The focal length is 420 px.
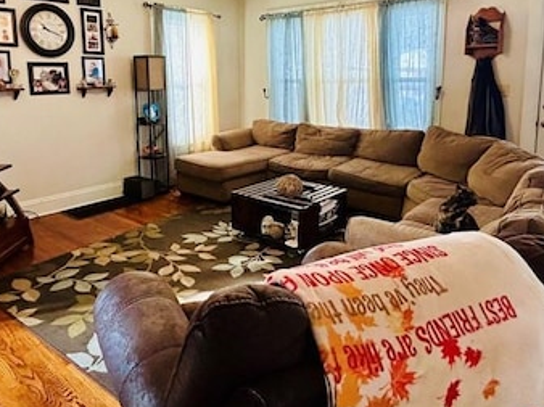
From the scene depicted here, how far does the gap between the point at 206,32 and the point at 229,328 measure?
490 cm

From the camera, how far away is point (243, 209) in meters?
3.33

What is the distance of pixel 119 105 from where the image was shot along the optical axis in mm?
4379

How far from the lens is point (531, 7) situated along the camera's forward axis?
361 centimetres

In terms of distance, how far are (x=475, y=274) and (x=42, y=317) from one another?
7.16 feet

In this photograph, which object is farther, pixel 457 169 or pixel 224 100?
pixel 224 100

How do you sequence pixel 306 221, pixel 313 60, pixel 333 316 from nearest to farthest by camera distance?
pixel 333 316
pixel 306 221
pixel 313 60

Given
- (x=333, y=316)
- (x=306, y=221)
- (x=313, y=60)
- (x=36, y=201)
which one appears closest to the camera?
(x=333, y=316)

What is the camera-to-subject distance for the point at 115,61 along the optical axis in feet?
13.8

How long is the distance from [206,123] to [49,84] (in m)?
1.97

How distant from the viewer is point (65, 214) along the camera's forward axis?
12.9 feet

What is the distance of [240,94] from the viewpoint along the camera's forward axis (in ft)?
19.1

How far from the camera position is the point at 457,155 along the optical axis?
3.53 meters

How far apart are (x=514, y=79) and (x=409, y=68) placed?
955 mm

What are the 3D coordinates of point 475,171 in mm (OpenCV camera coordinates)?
(1497, -271, 3231)

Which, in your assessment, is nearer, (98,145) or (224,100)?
(98,145)

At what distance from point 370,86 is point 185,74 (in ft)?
7.10

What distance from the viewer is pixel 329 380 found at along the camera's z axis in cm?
88

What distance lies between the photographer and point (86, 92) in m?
4.04

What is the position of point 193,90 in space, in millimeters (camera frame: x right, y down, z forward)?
(-974, -1415, 4999)

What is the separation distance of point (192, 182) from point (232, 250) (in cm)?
139

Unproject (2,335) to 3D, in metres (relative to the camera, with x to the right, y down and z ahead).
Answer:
(-1.38, 0.65, 2.19)

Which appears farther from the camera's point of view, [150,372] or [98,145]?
[98,145]
